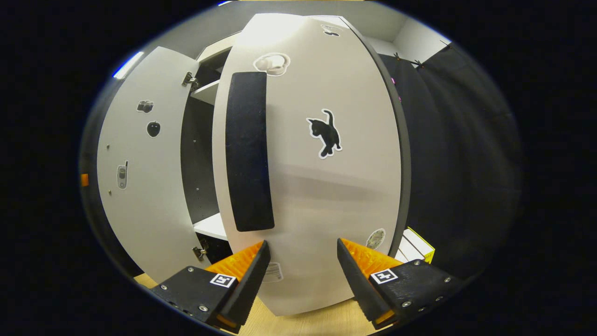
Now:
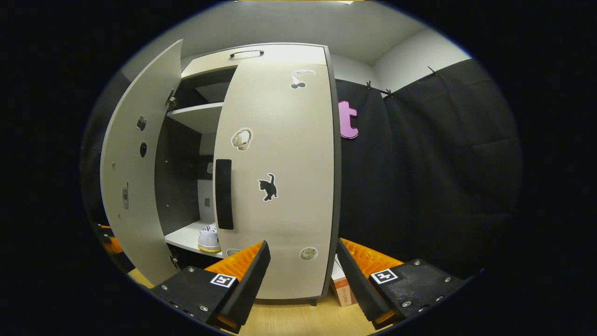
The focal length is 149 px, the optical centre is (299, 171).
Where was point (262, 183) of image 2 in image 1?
[315, 124]
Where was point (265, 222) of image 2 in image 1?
[320, 196]
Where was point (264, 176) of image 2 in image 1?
[317, 113]
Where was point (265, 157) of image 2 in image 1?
[312, 89]
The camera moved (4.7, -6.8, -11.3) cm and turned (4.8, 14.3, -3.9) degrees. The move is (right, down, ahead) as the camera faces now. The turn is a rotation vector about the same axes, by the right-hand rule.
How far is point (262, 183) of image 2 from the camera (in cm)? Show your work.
Same point in image 1: (315, 124)
Lens distortion: too large to triangulate
Estimated depth ≈ 27.1 cm
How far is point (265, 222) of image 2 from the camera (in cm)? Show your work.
Same point in image 1: (320, 196)
Lens distortion: too large to triangulate
Estimated depth ≈ 26.9 cm
